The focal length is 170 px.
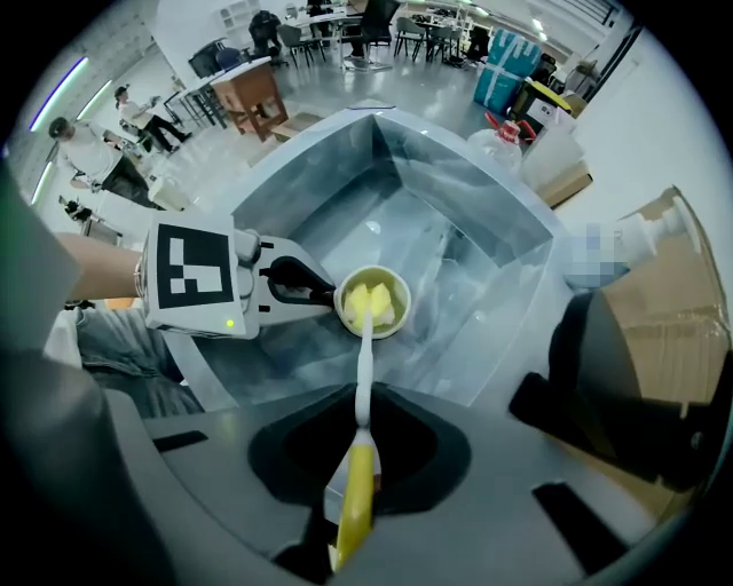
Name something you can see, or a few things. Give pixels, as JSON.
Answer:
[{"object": "cup", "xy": [375, 303]}, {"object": "yellow grip", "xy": [356, 505]}]

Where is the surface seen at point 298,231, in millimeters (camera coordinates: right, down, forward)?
(-124, -123, 289)

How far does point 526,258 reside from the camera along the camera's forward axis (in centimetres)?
21.1

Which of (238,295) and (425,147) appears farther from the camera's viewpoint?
(425,147)

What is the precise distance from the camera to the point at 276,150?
18.6 cm

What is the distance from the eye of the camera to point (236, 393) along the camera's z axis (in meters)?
0.14

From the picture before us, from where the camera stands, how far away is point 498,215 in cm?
21.3

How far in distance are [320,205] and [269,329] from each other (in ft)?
0.79

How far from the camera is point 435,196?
27.6 centimetres

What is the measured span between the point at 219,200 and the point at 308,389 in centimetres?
31.0

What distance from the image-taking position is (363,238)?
0.29 metres

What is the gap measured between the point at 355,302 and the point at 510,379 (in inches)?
7.34

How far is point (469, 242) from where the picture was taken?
0.972 ft

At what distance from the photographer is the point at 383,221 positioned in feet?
0.97

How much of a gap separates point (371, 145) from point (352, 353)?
37.6cm

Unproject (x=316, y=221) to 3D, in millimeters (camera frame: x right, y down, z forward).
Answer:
(-91, -143, 293)

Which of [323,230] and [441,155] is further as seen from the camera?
[323,230]

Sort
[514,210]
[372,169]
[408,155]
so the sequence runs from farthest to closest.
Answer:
1. [372,169]
2. [408,155]
3. [514,210]
